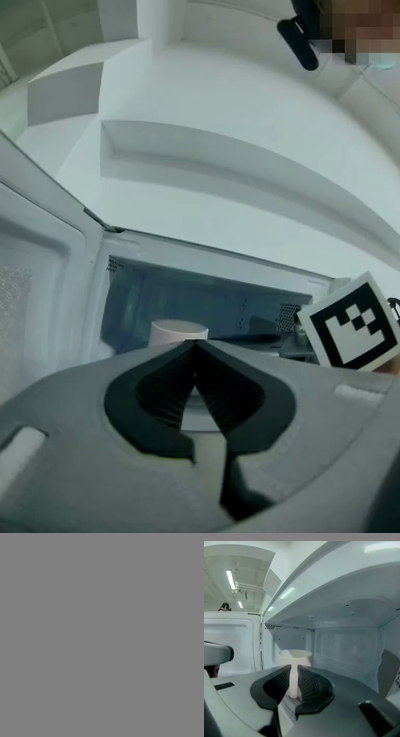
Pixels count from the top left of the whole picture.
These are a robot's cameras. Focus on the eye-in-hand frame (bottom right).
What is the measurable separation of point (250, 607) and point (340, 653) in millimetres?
5779

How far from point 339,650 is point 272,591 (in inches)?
37.76

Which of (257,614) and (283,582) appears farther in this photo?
(257,614)

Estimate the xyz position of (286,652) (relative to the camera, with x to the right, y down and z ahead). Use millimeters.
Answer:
(-36, 34, 154)

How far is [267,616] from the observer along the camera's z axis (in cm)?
14.5

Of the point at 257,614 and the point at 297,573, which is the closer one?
the point at 297,573

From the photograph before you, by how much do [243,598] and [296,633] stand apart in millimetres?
4529

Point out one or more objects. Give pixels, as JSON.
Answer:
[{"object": "pale cream ceramic cup", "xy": [296, 656]}]

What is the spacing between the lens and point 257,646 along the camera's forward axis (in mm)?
186

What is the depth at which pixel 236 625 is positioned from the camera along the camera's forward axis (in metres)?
0.139

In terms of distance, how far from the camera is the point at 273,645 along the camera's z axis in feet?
0.706

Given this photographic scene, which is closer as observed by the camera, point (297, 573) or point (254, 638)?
point (297, 573)

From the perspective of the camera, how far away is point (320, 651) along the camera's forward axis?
1.155 ft

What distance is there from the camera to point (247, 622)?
156 mm

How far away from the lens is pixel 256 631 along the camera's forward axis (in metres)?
0.178

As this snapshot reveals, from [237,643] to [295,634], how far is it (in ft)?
0.734

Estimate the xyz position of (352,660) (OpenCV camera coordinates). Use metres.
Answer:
(0.215, 0.095, 0.235)

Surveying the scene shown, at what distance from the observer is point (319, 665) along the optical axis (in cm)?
35.4
